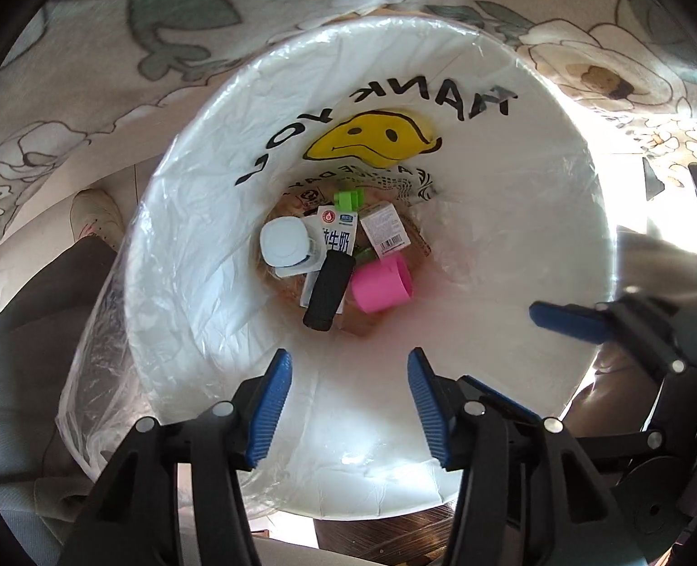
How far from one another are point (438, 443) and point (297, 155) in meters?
0.185

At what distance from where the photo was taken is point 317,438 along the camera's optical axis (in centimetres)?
15.9

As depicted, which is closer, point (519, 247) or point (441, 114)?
point (441, 114)

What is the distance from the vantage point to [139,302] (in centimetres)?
6.5

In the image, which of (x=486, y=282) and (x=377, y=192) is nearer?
(x=486, y=282)

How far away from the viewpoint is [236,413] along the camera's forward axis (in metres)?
0.072

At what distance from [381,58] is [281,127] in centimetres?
5.7

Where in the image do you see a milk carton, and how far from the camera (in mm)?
(332, 231), 305 mm

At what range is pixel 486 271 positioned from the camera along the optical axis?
21.3 cm

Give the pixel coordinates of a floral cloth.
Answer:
(99,86)

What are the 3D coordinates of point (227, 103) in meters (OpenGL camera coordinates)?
(-0.035, 0.052, -0.063)

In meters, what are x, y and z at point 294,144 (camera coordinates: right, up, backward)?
(-0.033, 0.085, -0.153)

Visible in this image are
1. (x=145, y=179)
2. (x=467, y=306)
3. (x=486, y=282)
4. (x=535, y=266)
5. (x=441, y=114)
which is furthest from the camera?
(x=145, y=179)

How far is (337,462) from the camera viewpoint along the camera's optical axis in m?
0.142

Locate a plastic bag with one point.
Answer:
(204, 239)

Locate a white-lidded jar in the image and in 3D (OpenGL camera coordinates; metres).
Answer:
(283, 242), at (-0.060, 0.038, -0.251)

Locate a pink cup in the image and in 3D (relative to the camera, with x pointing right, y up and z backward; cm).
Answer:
[379, 285], at (3.4, -0.2, -30.3)

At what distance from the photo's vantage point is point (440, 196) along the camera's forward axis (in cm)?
23.0

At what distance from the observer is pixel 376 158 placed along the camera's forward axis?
0.220 m

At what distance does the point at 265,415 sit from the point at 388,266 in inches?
9.63

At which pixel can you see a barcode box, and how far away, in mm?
[385,228], 315 mm

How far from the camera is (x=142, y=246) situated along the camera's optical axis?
6.3 centimetres

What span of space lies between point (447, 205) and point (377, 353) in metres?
0.167
